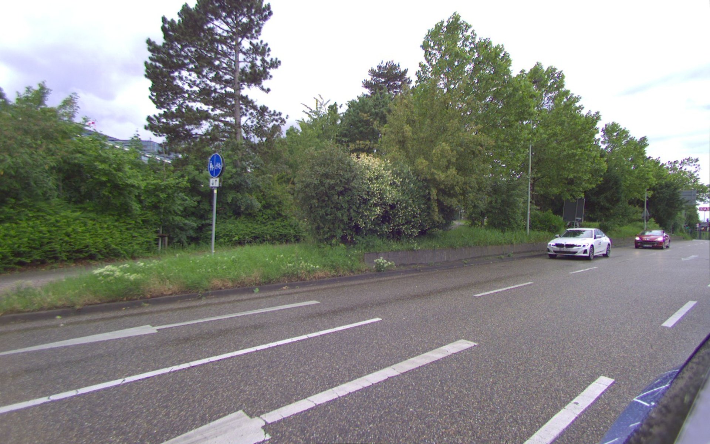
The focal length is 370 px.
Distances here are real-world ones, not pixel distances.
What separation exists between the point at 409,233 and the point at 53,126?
12.9 meters

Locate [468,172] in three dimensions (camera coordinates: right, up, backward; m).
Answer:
(4.86, 1.79, -15.06)

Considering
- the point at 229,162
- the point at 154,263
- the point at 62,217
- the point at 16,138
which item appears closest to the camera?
the point at 154,263

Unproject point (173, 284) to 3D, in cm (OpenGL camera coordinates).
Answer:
(-350, -128, -729)

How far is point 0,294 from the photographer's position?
5814 millimetres

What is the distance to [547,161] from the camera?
25.7 meters

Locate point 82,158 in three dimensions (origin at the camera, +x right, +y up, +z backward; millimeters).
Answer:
(-8425, 1799, -11561)

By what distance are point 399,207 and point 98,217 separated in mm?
9870

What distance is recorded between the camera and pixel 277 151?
2538 cm

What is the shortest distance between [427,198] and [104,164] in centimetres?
1063

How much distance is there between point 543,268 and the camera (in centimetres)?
1277

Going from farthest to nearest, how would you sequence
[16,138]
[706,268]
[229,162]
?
[229,162]
[706,268]
[16,138]

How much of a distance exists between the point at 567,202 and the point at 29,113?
29578mm

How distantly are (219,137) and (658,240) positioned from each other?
30.4 metres

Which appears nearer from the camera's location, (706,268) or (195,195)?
(706,268)

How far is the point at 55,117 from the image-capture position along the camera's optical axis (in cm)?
1325

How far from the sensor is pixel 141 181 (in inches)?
480

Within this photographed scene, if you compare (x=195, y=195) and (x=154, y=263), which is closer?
(x=154, y=263)

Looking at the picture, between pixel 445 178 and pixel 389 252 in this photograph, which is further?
pixel 445 178

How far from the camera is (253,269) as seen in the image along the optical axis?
337 inches

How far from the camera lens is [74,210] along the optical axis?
11568 millimetres

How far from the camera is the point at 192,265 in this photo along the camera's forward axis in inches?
314

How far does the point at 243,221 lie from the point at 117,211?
19.4 ft
